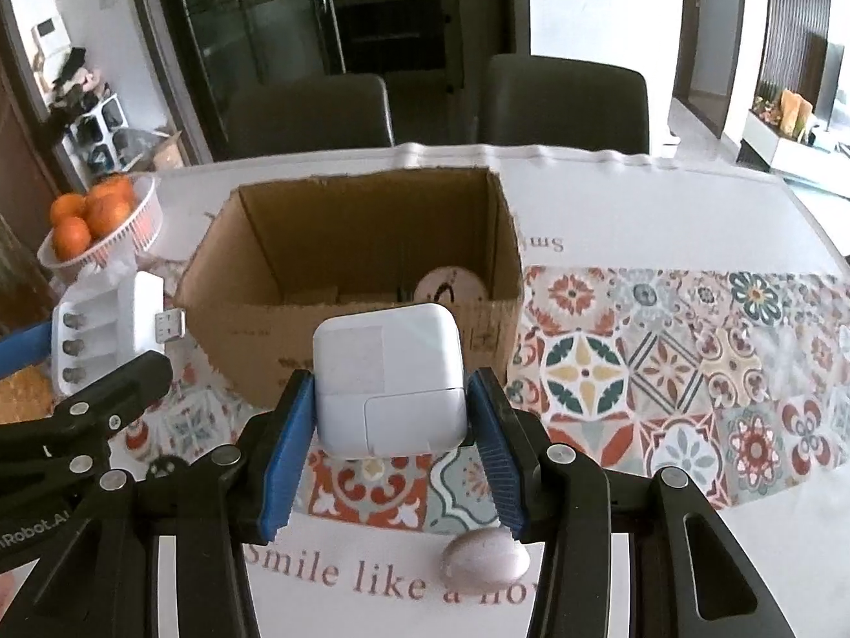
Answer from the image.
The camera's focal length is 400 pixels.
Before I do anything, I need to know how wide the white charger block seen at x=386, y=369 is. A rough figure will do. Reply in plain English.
4 cm
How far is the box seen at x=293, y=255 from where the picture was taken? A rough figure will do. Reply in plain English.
About 40 cm from the camera.
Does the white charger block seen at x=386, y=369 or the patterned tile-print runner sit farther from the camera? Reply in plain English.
It would be the patterned tile-print runner.
